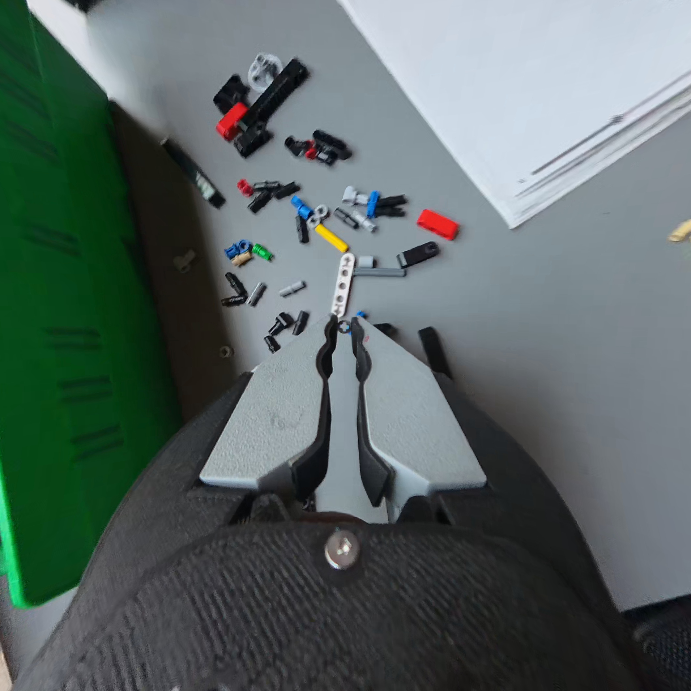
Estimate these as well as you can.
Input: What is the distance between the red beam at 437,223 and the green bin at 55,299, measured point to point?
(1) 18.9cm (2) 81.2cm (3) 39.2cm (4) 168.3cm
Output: 1
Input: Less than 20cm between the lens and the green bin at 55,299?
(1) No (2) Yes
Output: 2
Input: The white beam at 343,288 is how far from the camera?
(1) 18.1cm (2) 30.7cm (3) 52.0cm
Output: 1
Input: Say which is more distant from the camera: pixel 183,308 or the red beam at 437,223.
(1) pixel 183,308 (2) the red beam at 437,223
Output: 1
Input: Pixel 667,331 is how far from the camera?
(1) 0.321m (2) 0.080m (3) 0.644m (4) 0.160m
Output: 4
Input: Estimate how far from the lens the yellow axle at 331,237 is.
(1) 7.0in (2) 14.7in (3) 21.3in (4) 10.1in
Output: 1
